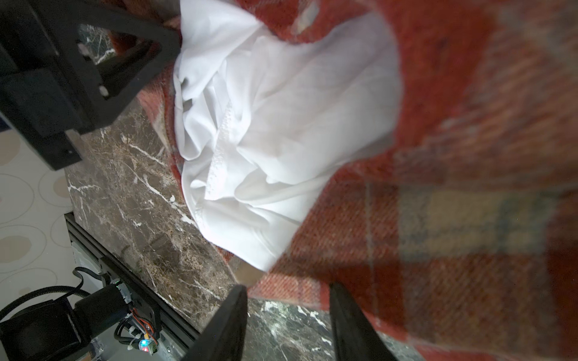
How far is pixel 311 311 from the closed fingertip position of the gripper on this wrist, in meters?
0.103

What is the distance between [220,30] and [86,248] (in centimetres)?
61.3

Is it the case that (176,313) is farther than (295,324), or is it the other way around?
(176,313)

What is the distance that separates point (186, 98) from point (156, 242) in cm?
24.1

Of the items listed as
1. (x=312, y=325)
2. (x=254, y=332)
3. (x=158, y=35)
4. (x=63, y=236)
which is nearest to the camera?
(x=158, y=35)

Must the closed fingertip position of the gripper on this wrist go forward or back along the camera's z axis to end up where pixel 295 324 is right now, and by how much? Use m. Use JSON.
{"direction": "forward", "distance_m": 0.096}

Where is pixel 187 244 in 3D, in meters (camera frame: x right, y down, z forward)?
(-0.129, 0.078, 0.256)

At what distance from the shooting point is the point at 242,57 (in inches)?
4.39

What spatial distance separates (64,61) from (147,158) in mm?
179

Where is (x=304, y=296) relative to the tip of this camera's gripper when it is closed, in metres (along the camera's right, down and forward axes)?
(0.009, 0.007, 0.012)

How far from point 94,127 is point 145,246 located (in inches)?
10.14

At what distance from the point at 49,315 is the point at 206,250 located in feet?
0.891

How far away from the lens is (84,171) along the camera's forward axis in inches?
15.25

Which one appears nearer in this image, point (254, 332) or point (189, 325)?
point (254, 332)

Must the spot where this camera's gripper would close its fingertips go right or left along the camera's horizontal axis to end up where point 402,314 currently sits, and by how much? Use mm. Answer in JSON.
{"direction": "right", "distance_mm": 49}

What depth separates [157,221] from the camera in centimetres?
28.3

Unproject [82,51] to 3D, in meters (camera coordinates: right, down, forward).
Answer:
(-0.108, -0.063, 0.106)

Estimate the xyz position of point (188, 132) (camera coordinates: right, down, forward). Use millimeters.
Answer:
(-74, -32, 150)

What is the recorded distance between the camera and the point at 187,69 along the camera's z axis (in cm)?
13.6

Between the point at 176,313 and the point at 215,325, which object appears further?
the point at 176,313

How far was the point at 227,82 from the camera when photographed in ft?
0.382

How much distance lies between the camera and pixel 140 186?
28.8cm

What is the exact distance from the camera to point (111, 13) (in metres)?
0.112

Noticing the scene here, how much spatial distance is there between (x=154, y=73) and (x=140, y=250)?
30.1cm

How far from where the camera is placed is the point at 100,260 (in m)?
0.409

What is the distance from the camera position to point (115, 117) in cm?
13.2

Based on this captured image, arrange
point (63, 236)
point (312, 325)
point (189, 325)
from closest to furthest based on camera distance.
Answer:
point (312, 325) < point (189, 325) < point (63, 236)
